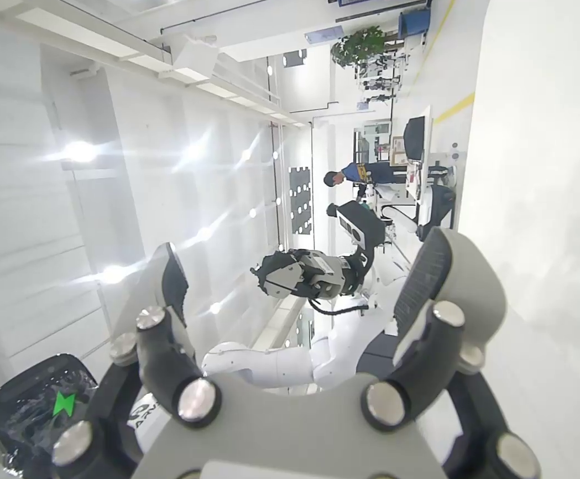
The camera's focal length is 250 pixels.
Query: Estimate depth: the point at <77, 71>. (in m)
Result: 3.54 metres
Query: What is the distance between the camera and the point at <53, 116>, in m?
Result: 3.38 metres
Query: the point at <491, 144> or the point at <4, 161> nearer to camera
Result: The point at <491, 144>
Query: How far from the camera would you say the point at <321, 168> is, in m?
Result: 7.36 metres
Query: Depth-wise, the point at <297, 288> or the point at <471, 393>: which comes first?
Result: The point at <471, 393>
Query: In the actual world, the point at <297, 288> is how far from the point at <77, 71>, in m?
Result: 5.16 metres
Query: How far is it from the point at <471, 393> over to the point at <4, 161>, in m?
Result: 4.71 metres
